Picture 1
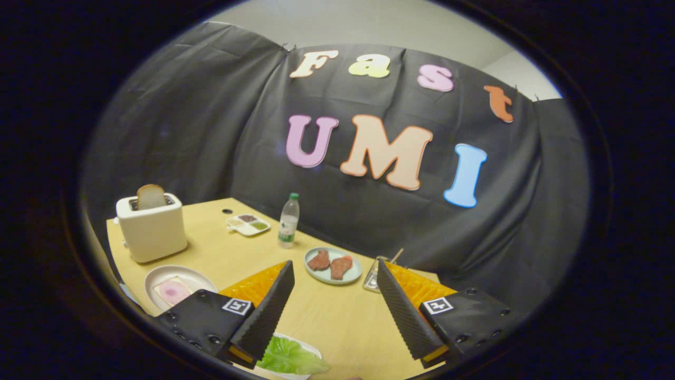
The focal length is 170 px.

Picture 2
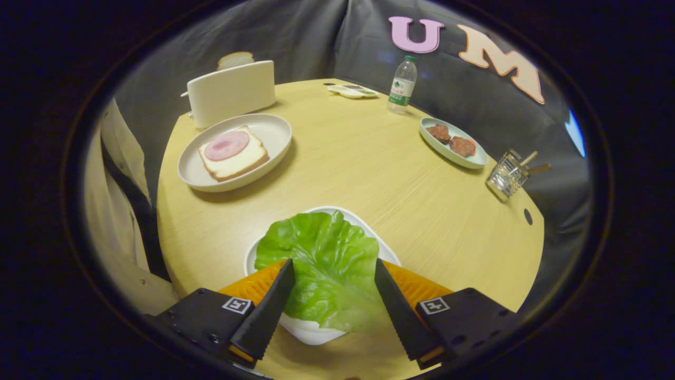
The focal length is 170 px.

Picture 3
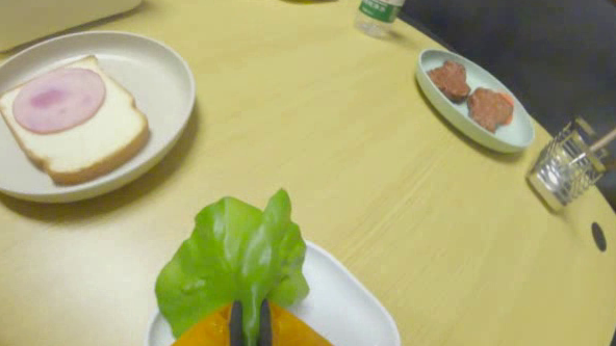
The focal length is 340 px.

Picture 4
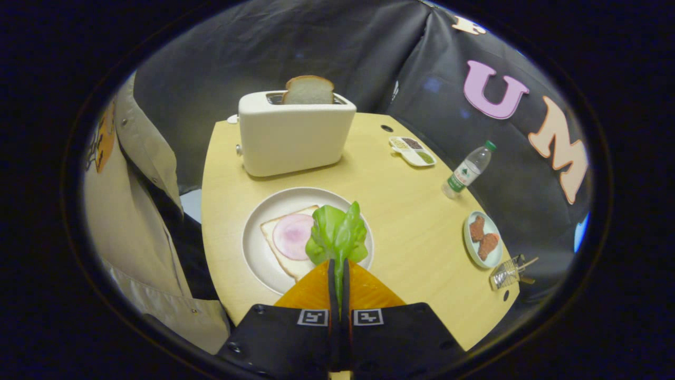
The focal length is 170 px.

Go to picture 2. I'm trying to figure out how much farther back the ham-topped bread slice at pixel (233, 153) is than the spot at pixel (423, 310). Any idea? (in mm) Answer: 160 mm.
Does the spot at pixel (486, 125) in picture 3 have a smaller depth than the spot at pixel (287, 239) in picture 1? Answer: Yes.
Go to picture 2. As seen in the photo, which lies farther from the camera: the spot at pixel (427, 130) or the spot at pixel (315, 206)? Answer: The spot at pixel (427, 130).
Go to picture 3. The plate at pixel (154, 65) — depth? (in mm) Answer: 293 mm.
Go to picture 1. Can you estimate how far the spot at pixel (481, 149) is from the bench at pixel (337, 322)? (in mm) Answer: 896 mm.
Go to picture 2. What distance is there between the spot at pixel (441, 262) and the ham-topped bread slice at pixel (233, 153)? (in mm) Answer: 346 mm.
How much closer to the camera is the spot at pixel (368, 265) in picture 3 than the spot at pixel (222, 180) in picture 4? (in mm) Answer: 60 mm.
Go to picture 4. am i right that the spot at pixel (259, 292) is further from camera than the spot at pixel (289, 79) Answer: No.
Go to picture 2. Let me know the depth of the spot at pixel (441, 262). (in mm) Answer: 181 mm.
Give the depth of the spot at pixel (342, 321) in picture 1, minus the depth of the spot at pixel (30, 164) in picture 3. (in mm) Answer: 125 mm.
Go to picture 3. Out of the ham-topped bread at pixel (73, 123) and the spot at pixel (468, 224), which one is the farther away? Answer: The spot at pixel (468, 224).
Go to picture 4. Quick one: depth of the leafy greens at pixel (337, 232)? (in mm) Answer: 147 mm.
